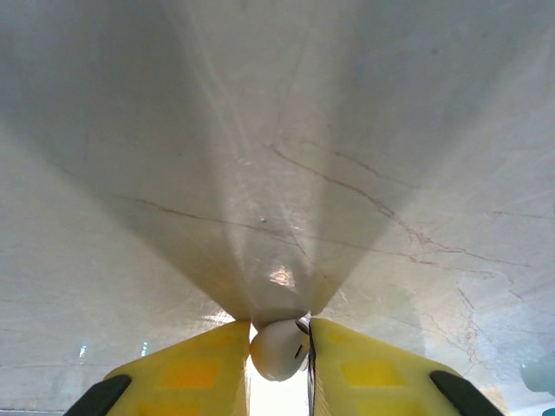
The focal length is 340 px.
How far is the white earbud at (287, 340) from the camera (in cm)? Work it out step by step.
Actual span: about 1.6 cm
Edge pixels: (258, 370), (304, 325)
Span in the image = sqrt((304 - 258)^2 + (370 - 325)^2) = 64 px
Depth = focal length * actual span / span in the image = 340 * 1.6 / 64 = 8.5 cm
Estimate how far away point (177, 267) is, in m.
0.07
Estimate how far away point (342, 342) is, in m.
0.07
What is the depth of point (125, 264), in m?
0.06
